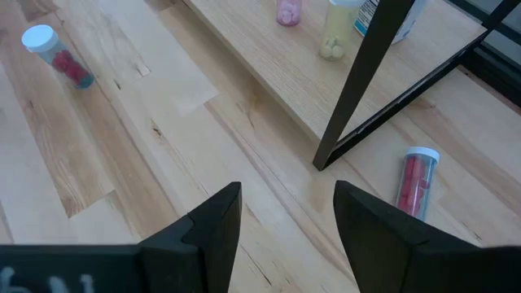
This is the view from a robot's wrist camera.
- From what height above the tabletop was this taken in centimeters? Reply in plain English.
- The camera is at 22.8 centimetres.
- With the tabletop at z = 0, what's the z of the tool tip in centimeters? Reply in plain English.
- The drop is 12.0 centimetres.
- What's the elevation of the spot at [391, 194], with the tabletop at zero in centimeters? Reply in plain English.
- It's 0.0 centimetres up.
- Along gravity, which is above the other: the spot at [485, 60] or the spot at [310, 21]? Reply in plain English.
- The spot at [310, 21] is higher.
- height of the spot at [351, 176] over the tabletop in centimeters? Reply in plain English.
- It's 0.0 centimetres up.
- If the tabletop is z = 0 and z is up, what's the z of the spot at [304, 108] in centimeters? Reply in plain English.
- Its height is 4.4 centimetres.
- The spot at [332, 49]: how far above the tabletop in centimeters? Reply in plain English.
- It's 5.6 centimetres up.
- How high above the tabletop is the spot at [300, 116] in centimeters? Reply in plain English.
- It's 4.3 centimetres up.
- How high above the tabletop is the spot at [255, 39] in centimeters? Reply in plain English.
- Its height is 4.5 centimetres.
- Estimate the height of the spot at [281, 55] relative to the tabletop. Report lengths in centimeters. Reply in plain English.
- It's 4.5 centimetres up.
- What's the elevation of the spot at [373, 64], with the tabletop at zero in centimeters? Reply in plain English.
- Its height is 13.7 centimetres.
